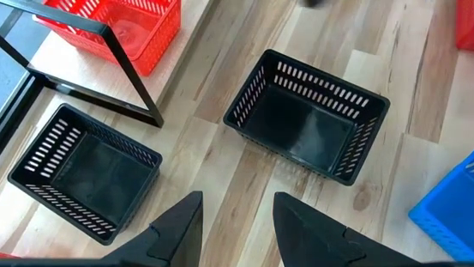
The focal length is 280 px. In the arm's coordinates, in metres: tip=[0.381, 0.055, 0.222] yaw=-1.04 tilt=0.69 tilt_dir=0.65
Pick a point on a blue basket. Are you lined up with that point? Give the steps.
Blue basket: at (451, 214)
Spot straight below the gripper: (247, 239)
Offset right in the image: about 0.240 m
Offset up in the image: about 0.025 m
Image right, in the arm's axes = (cos(yaw), sin(yaw)) = (cos(-1.04), sin(-1.04)) = (0.506, -0.862)
Image up, in the arm's axes = (-sin(yaw), cos(yaw)) = (0.862, 0.506)
Move = offset right * image right + offset up * image up = 0.240 * (0.506, -0.862) + 0.025 * (0.862, 0.506) = (0.143, -0.194) m
Goal = tip + move = (0.381, 0.055) + (0.143, -0.194) = (0.524, -0.139) m
Length of the move = sqrt(0.143^2 + (-0.194)^2) = 0.241 m
Lined up (within 0.02 m)? 0.241 >= 0.02, so no
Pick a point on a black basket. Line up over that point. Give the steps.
Black basket: at (300, 112)
Spot straight below the gripper: (247, 239)
Offset right in the image: about 0.078 m
Offset up in the image: about 0.164 m
Image right, in the arm's axes = (cos(yaw), sin(yaw)) = (cos(-1.04), sin(-1.04)) = (0.506, -0.862)
Image up, in the arm's axes = (-sin(yaw), cos(yaw)) = (0.862, 0.506)
Move = offset right * image right + offset up * image up = 0.078 * (0.506, -0.862) + 0.164 * (0.862, 0.506) = (0.181, 0.016) m
Goal = tip + move = (0.381, 0.055) + (0.181, 0.016) = (0.562, 0.071) m
Length of the move = sqrt(0.181^2 + 0.016^2) = 0.182 m
Lined up before the move (within 0.02 m)? 0.182 >= 0.02, so no
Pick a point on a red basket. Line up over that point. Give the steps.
Red basket: at (142, 21)
Spot straight below the gripper: (247, 239)
Offset right in the image: about -0.139 m
Offset up in the image: about 0.304 m
Image right, in the arm's axes = (cos(yaw), sin(yaw)) = (cos(-1.04), sin(-1.04)) = (0.506, -0.862)
Image up, in the arm's axes = (-sin(yaw), cos(yaw)) = (0.862, 0.506)
Move = offset right * image right + offset up * image up = -0.139 * (0.506, -0.862) + 0.304 * (0.862, 0.506) = (0.192, 0.274) m
Goal = tip + move = (0.381, 0.055) + (0.192, 0.274) = (0.573, 0.329) m
Length of the move = sqrt(0.192^2 + 0.274^2) = 0.335 m
Lined up before the move (within 0.02 m)? 0.335 >= 0.02, so no
